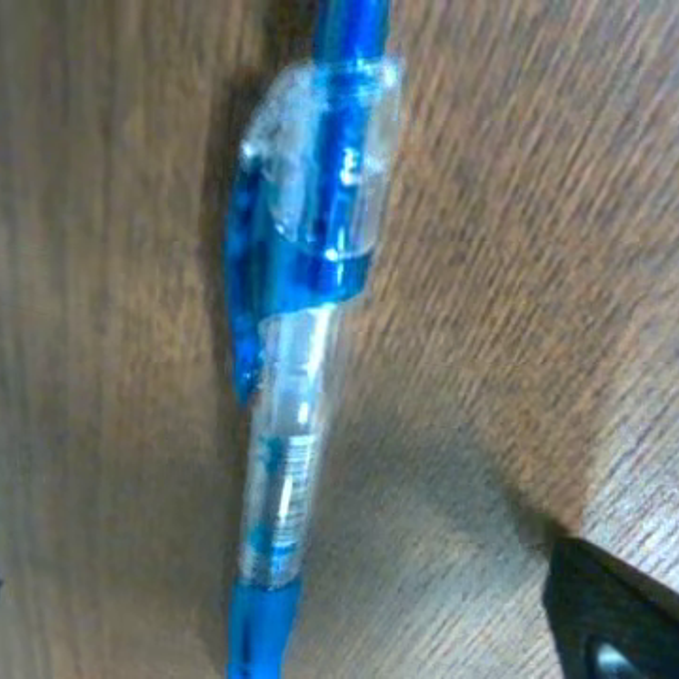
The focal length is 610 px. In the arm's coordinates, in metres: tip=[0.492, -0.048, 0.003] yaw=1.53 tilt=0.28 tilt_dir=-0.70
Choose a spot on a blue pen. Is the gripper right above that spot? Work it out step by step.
Blue pen: pixel (317, 149)
Going straight down, the gripper lands at: (270, 562)
Gap right in the image ≈ 0.004 m
Gap up in the image ≈ 0.065 m
Image right, in the arm's axes = (cos(yaw), sin(yaw)) = (cos(1.53), sin(1.53)) = (0.041, 0.999)
Image up, in the arm's axes = (-sin(yaw), cos(yaw)) = (-0.999, 0.041)
Move = gap right * image right + gap up * image up = 0.004 * (0.041, 0.999) + 0.065 * (-0.999, 0.041) = (-0.065, 0.007) m
Target = tip + move = (0.492, -0.048) + (-0.065, 0.007) = (0.427, -0.041) m
Distance to move = sqrt((-0.065)^2 + 0.007^2) = 0.065 m
Lined up (within 0.02 m)? 0.065 >= 0.02, so no
